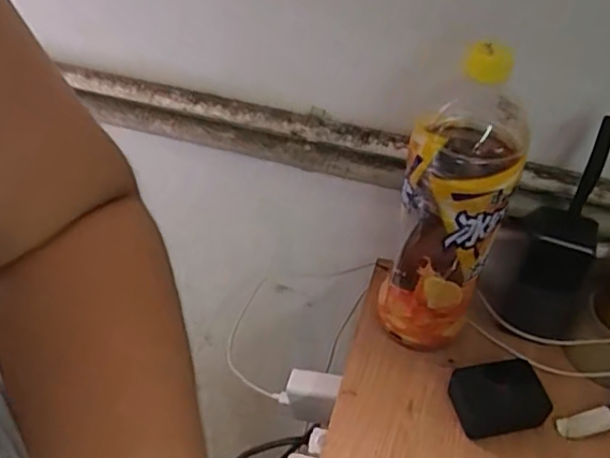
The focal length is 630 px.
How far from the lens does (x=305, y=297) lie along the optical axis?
0.771 metres

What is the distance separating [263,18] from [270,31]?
12 millimetres

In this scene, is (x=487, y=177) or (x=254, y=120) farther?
(x=254, y=120)

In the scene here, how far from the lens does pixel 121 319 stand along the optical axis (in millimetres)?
304

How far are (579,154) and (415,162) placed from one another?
19.4 cm

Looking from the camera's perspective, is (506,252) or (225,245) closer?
(506,252)

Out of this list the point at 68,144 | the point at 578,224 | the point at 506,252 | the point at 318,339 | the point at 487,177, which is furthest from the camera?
the point at 318,339

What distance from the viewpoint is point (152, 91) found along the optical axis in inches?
24.19

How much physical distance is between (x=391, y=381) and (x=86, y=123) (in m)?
0.355

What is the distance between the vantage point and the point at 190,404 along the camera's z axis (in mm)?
296

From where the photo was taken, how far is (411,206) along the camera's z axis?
0.498 meters

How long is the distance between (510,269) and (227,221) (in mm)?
302

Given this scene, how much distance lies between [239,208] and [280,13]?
8.94 inches

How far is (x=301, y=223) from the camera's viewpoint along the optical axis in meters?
0.662

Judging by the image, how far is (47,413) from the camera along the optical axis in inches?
11.75

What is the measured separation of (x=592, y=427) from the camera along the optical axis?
530 mm

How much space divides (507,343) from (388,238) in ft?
0.515

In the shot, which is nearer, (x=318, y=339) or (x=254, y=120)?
(x=254, y=120)

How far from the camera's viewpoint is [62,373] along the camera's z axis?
0.300 metres

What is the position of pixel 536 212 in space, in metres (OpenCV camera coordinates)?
(0.214, -0.015, 0.572)

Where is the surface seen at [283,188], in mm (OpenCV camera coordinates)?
(-20, -40, 633)

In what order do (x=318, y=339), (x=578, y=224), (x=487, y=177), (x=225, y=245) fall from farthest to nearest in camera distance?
1. (x=318, y=339)
2. (x=225, y=245)
3. (x=578, y=224)
4. (x=487, y=177)

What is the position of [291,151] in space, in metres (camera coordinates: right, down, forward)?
(-0.012, -0.072, 0.603)
